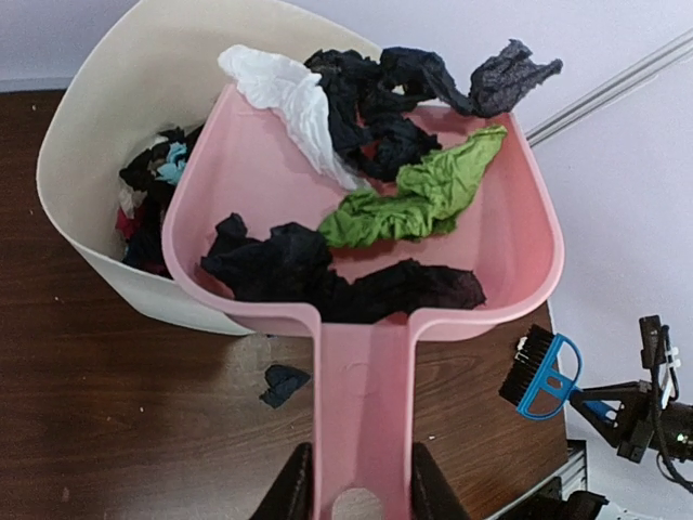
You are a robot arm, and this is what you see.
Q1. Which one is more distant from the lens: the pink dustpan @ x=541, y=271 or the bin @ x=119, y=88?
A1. The bin.

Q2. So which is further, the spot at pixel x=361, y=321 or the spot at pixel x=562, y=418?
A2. The spot at pixel x=562, y=418.

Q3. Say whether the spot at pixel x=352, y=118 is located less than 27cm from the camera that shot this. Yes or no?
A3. Yes.

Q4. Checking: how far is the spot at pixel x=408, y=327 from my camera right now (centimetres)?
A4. 9cm.

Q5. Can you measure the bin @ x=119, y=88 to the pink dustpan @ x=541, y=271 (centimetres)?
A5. 26cm.

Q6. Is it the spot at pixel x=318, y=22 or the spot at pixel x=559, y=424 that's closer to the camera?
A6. The spot at pixel x=318, y=22.

